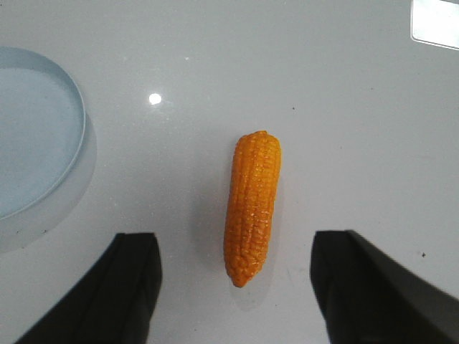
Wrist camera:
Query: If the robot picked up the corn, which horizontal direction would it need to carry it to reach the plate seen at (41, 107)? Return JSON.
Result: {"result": "left"}
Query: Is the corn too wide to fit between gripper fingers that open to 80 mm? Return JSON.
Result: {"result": false}
